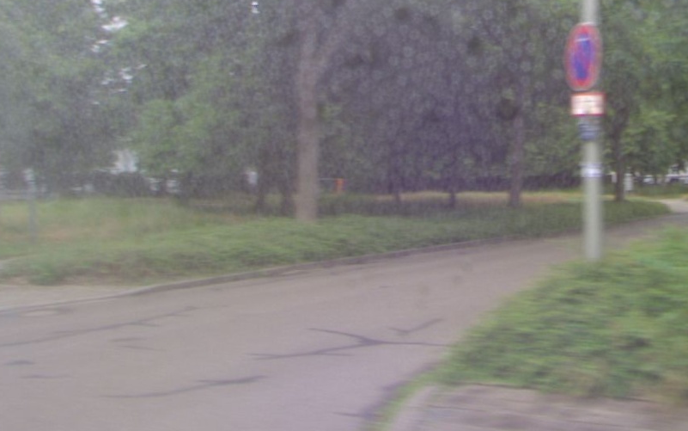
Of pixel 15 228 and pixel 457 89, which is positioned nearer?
pixel 15 228

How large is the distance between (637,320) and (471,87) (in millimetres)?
25739

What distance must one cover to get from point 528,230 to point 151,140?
12161 mm

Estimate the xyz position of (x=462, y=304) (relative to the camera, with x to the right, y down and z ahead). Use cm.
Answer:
(150, 108, 1054)

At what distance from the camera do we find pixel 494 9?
2054cm

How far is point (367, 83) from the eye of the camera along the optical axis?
82.1 ft

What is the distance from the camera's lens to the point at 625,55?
32.4 metres

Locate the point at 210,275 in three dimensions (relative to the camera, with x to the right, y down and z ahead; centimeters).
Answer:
(-222, 97, 1475)

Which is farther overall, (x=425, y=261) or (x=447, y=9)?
(x=447, y=9)

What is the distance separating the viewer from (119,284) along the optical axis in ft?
45.5

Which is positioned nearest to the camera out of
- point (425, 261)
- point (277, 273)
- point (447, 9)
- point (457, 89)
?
point (277, 273)

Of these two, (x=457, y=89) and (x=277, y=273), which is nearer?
(x=277, y=273)

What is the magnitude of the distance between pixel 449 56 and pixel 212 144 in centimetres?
733

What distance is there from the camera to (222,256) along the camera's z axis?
1537cm

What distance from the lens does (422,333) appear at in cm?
887

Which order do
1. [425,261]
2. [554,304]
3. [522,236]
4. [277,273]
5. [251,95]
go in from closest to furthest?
[554,304]
[277,273]
[425,261]
[522,236]
[251,95]

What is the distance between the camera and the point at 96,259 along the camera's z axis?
46.8 feet

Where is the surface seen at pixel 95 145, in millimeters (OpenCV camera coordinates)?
(-11393, -3152, 40720)

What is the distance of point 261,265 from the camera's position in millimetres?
16027

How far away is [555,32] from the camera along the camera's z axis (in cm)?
2974

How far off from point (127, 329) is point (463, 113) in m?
30.5

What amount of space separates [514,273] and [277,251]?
474cm

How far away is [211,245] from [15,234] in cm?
672
